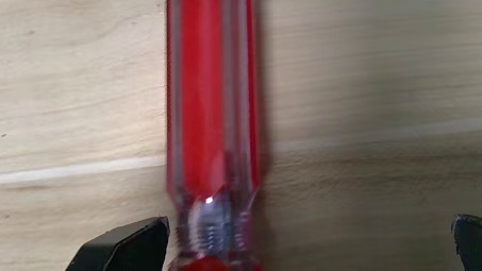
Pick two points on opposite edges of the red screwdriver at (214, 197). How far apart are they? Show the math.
Actual size ≈ 2.1 cm
Edge pixels: (173, 199), (254, 197)
Size in the image = √((254 - 173)² + (199 - 197)²) = 81 px
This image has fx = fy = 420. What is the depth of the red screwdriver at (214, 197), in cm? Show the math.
Depth = focal length · actual size / size in the image = 420 · 2.1 / 81 = 10.9 cm
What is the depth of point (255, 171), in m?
0.112
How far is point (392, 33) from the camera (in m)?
0.122
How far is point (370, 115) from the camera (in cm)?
11.9
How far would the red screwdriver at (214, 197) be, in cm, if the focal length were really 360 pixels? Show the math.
Depth = focal length · actual size / size in the image = 360 · 2.1 / 81 = 9.3 cm
